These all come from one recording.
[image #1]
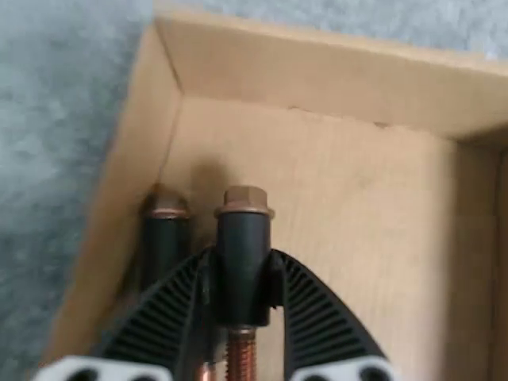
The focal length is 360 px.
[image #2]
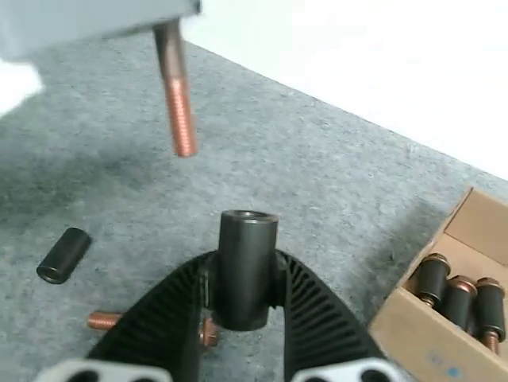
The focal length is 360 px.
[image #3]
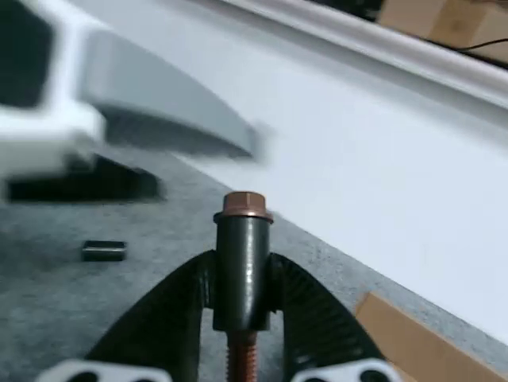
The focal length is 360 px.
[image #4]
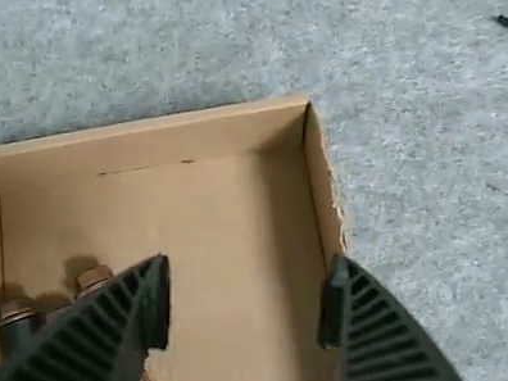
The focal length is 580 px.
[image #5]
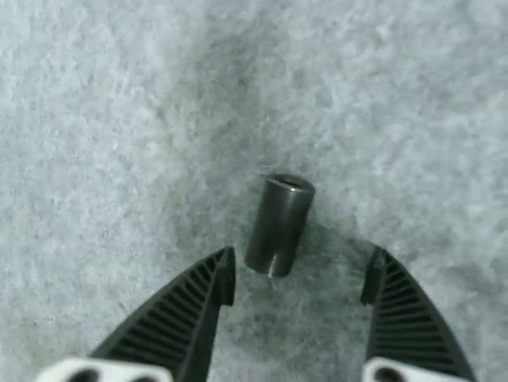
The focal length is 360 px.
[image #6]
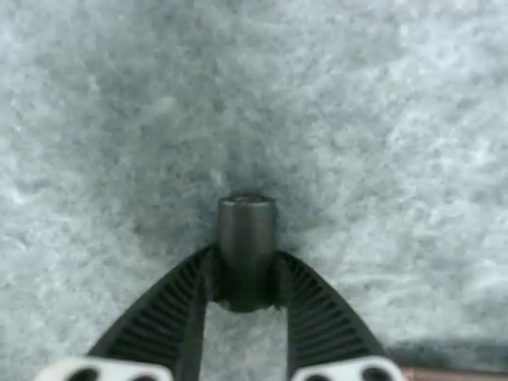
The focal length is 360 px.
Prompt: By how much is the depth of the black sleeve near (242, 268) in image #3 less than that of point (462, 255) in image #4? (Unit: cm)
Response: 14.6cm

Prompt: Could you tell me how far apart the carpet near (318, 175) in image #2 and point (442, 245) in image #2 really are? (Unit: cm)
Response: 12.6cm

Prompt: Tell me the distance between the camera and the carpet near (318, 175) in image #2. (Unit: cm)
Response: 35.5cm

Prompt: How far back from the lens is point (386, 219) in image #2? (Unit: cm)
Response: 31.9cm

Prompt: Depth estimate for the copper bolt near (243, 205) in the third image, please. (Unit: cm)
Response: 12.4cm

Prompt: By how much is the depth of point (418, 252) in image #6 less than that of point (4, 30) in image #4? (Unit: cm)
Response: 18.4cm

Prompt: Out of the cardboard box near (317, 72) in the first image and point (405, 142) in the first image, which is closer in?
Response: the cardboard box near (317, 72) in the first image

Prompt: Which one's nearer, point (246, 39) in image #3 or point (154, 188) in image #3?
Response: point (154, 188) in image #3

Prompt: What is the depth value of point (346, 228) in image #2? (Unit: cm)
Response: 30.0cm

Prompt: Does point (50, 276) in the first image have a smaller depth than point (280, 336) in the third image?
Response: yes

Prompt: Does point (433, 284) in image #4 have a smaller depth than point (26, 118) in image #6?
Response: no

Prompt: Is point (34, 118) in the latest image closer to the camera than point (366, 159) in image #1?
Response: yes

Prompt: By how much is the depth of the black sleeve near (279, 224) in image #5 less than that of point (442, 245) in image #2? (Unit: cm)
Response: 19.2cm

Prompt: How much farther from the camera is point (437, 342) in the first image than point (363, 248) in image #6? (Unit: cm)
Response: 3.7cm

